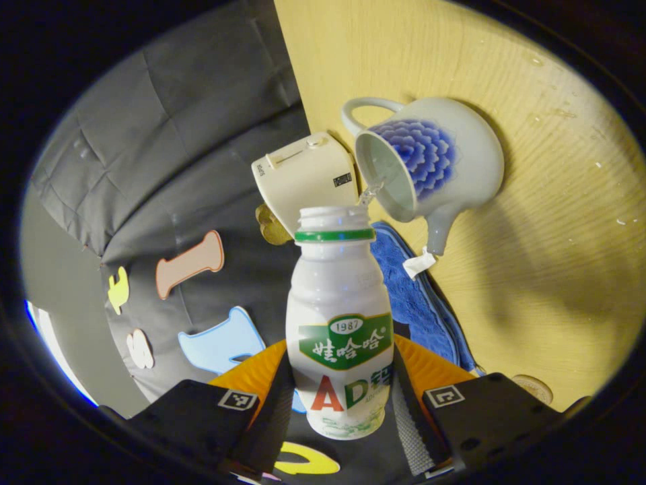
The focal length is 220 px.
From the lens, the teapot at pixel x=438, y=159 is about 7.7 centimeters away.
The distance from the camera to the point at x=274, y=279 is 50.9 centimeters.
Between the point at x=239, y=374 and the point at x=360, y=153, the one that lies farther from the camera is the point at x=360, y=153.
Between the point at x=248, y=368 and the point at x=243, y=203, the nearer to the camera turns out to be the point at x=248, y=368.
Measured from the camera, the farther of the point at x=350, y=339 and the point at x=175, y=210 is the point at x=175, y=210.
